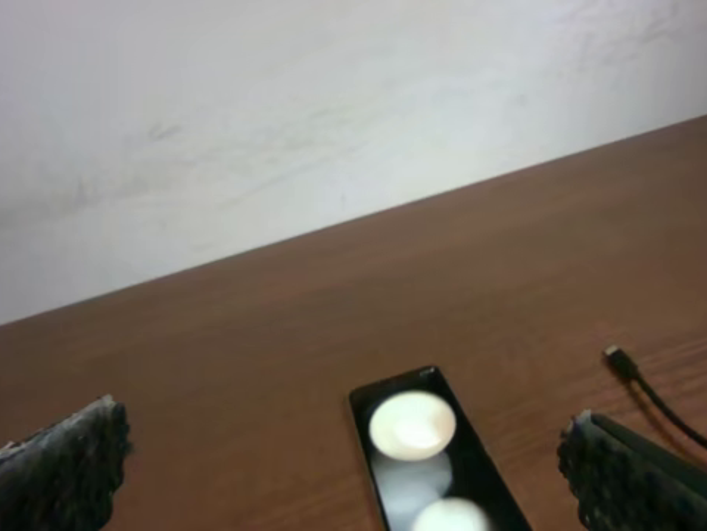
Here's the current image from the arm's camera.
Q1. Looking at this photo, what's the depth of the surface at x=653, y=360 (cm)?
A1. 32.4 cm.

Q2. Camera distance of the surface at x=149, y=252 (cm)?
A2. 60.6 cm.

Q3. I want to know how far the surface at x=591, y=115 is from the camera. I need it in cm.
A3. 67.0 cm.

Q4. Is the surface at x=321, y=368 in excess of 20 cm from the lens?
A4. Yes.

